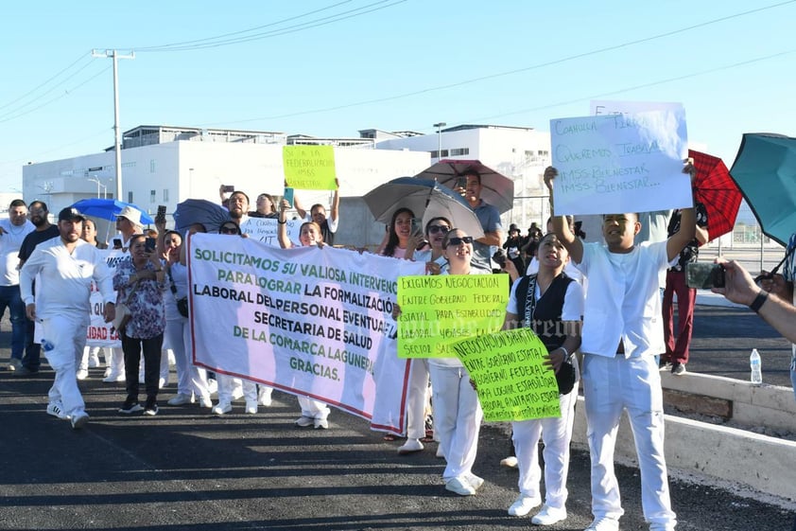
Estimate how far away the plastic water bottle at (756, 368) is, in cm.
841.4
